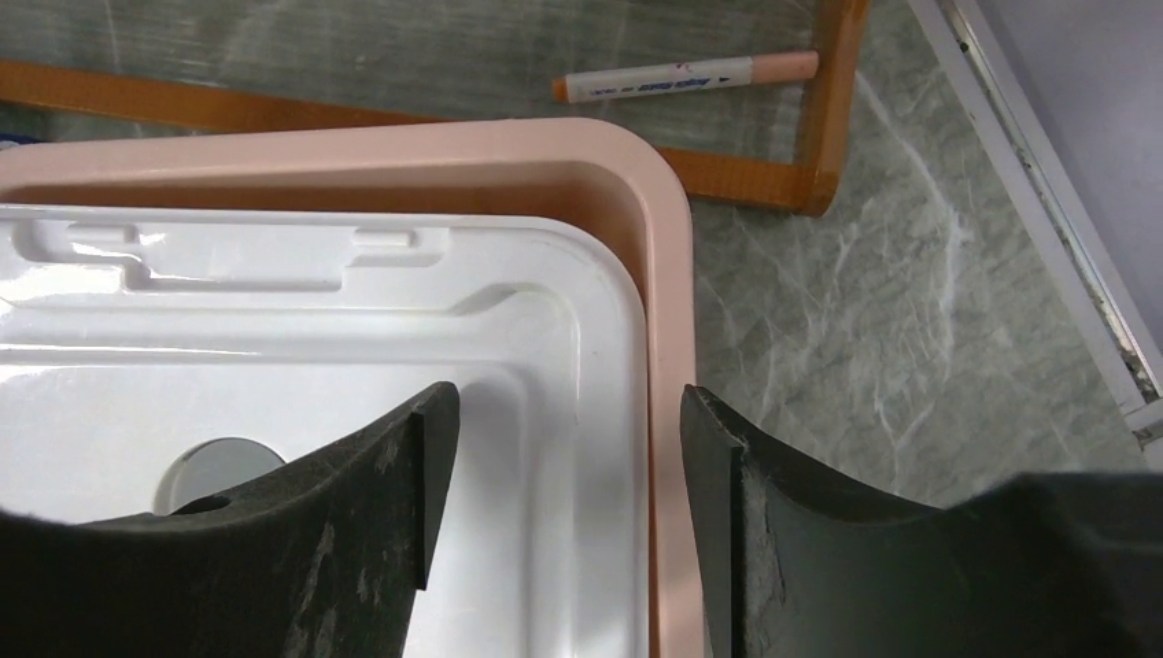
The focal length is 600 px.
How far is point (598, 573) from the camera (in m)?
0.14
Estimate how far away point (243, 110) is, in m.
0.29
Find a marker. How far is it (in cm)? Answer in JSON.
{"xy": [785, 67], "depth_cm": 27.5}
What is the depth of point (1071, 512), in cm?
3.4
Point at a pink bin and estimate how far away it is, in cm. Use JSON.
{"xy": [567, 170], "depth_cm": 16.6}
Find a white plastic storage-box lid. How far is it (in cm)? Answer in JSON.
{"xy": [207, 325], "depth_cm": 15.0}
